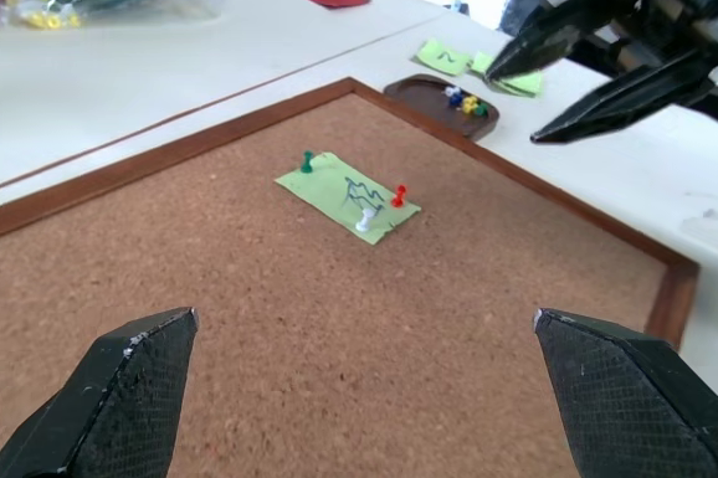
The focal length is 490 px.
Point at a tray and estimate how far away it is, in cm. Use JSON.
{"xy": [442, 104], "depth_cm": 42.3}
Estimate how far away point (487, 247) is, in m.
0.29
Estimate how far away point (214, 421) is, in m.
0.18
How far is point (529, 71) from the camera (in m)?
0.25
